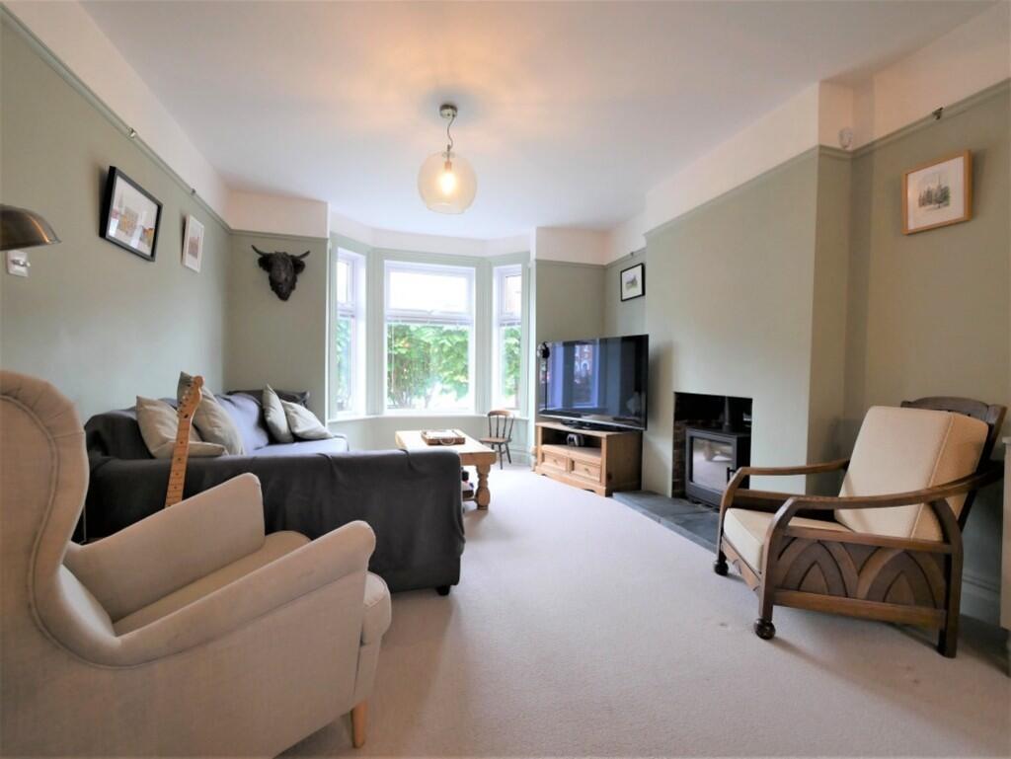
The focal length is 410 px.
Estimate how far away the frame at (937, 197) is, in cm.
183.3
